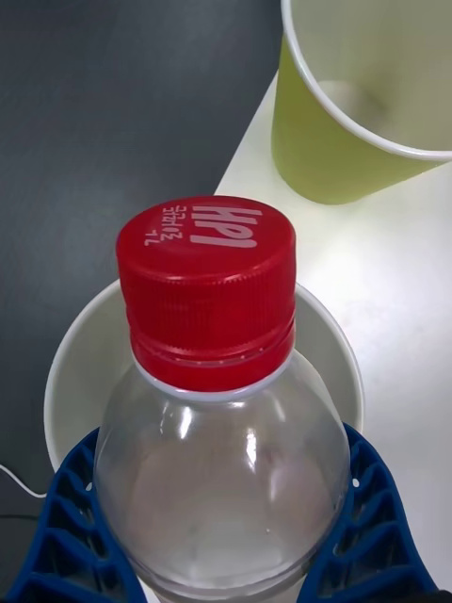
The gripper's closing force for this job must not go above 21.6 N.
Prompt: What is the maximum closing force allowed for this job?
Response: The maximum closing force allowed is 21.6 N.

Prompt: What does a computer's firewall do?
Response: A firewall monitors network traffic and blocks connections that its rules don't allow.

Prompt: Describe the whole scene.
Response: A clear plastic bottle with a red cap is between two blue gripper fingers, with a round white cup behind it. A yellow-green cup with a white rim stands on a white surface at the upper right. The area on the left is dark gray, with a thin white cord at the edge.

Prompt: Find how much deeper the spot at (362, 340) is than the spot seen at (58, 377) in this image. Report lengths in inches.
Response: 9.1 inches

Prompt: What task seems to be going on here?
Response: A blue gripper seems to be holding a clear bottle over a white cup, either picking it up or placing it.

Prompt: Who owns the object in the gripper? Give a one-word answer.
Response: Unknown

